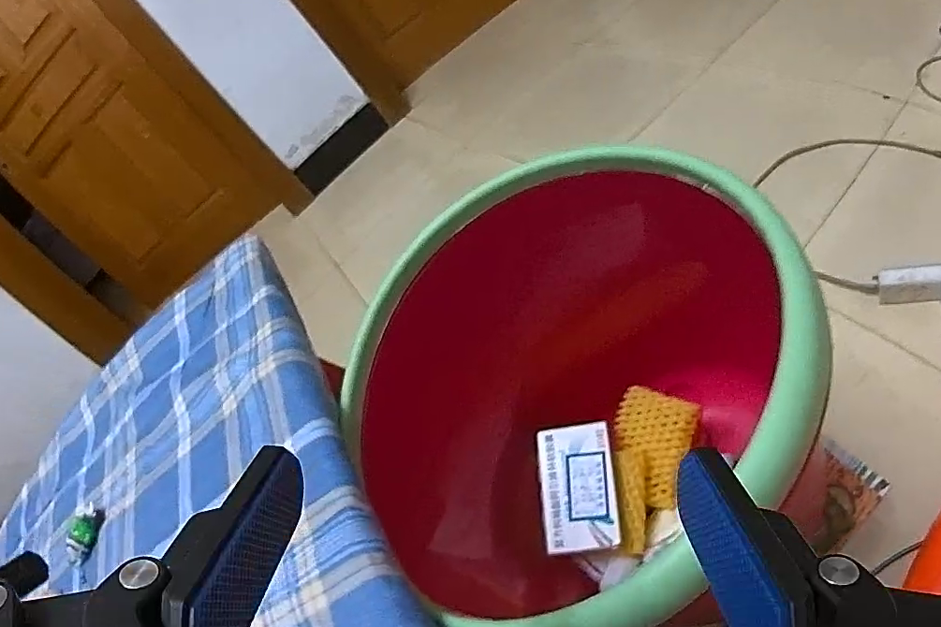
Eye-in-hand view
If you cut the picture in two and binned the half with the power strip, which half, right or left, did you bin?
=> right
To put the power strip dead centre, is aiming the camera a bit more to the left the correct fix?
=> no
